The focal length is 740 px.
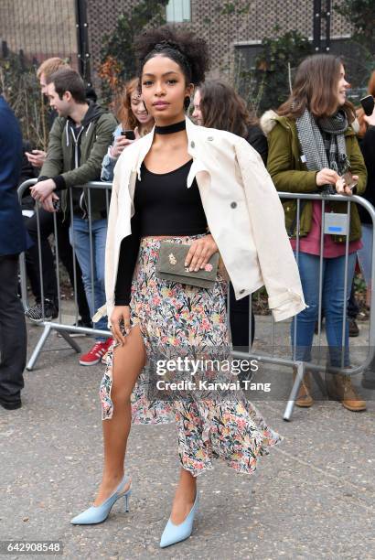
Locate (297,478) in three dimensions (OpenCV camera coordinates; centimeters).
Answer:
(54, 96, 362)

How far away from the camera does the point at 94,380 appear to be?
502 centimetres

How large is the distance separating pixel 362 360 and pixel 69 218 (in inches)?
94.3

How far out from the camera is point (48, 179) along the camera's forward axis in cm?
511

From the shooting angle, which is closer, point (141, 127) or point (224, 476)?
point (224, 476)

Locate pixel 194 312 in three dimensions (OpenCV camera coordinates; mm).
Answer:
(28, 131, 3014)

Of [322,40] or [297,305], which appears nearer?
[297,305]

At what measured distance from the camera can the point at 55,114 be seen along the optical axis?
6.94 meters

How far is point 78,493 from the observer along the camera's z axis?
350 cm

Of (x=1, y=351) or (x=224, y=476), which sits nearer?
(x=224, y=476)

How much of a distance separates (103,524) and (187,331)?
95 cm

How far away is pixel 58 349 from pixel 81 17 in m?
3.86

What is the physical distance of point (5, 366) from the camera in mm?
4527

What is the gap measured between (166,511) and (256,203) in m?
1.43

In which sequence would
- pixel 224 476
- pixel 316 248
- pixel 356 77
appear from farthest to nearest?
pixel 356 77 > pixel 316 248 > pixel 224 476

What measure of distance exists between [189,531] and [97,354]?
7.94 feet

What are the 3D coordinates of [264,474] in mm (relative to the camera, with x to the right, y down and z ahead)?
(380, 955, 3658)

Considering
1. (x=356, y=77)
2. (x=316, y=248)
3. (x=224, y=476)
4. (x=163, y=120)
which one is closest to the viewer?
(x=163, y=120)

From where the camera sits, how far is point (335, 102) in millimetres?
4242

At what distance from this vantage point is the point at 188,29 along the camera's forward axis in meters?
3.14

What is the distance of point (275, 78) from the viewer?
24.7 feet

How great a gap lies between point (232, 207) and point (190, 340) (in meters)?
0.57

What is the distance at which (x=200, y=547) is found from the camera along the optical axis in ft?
10.00
